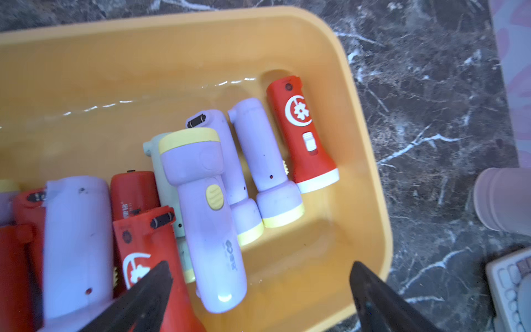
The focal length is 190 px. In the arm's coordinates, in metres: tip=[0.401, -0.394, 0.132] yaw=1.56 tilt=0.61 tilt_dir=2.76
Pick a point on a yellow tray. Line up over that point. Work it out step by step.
Yellow tray: at (102, 84)
Spot straight below the gripper: (241, 234)
Gap right in the image: about -0.120 m
Gap up in the image: about 0.123 m
Image right, in the arm's axes = (cos(yaw), sin(yaw)) = (cos(1.56), sin(1.56)) = (0.011, 1.000)
Image up, in the arm's axes = (-sin(yaw), cos(yaw)) = (-1.000, 0.011)
Move = gap right * image right + gap up * image up = -0.120 * (0.011, 1.000) + 0.123 * (-1.000, 0.011) = (-0.124, -0.119) m
New position = tip + move = (0.401, -0.394) + (-0.124, -0.119) = (0.277, -0.513) m
Length of the move = sqrt((-0.124)^2 + (-0.119)^2) = 0.172 m
Lined up already (within 0.02 m)? 0.172 >= 0.02, so no
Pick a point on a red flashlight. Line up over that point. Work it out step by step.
Red flashlight: at (316, 173)
Spot straight below the gripper: (241, 234)
Gap right in the image: about 0.072 m
Gap up in the image: about 0.050 m
Image right, in the arm's axes = (cos(yaw), sin(yaw)) = (cos(1.56), sin(1.56)) = (0.011, 1.000)
Image up, in the arm's axes = (-sin(yaw), cos(yaw)) = (-1.000, 0.011)
Move = gap right * image right + gap up * image up = 0.072 * (0.011, 1.000) + 0.050 * (-1.000, 0.011) = (-0.049, 0.073) m
New position = tip + move = (0.401, -0.394) + (-0.049, 0.073) = (0.352, -0.321) m
Length of the move = sqrt((-0.049)^2 + 0.073^2) = 0.088 m
Lined up already (within 0.02 m)? 0.088 >= 0.02, so no
